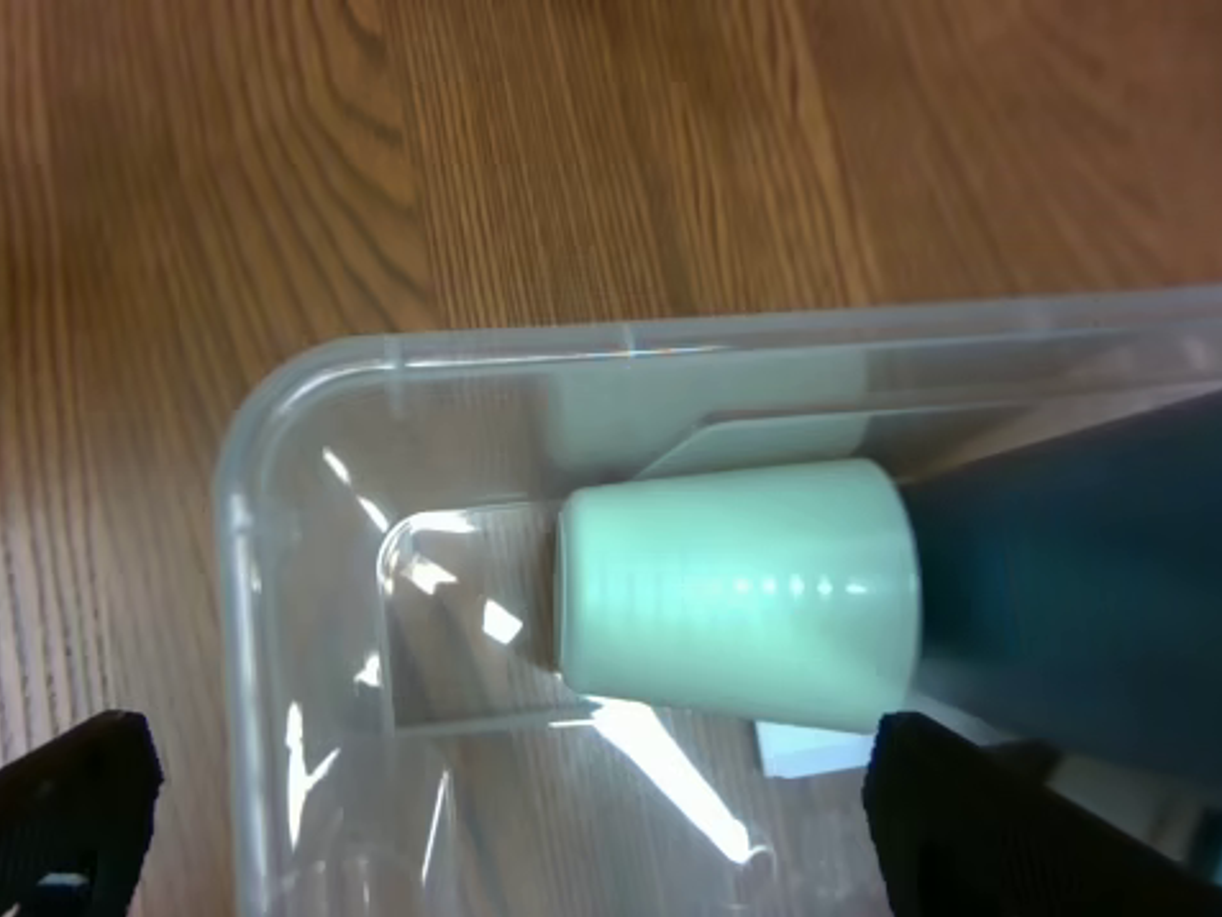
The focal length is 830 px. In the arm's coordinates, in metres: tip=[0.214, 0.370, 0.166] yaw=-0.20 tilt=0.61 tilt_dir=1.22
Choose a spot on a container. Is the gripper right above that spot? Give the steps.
Container: at (459, 792)
Spot straight below the gripper: (445, 657)
Error right in the picture: about 0.005 m
Error up in the picture: about -0.042 m
Picture right, in the arm's axes = (cos(yaw), sin(yaw)) = (cos(-0.20), sin(-0.20)) = (0.980, -0.199)
Picture up, in the arm's axes = (-sin(yaw), cos(yaw)) = (0.199, 0.980)
Move = error right * picture right + error up * picture up = 0.005 * (0.980, -0.199) + (-0.042) * (0.199, 0.980) = (-0.003, -0.042) m
Target = tip + move = (0.214, 0.370) + (-0.003, -0.042) = (0.211, 0.328) m
Length of the move = sqrt((-0.003)^2 + (-0.042)^2) = 0.042 m
Lined up (within 0.02 m)? 0.042 >= 0.02, so no
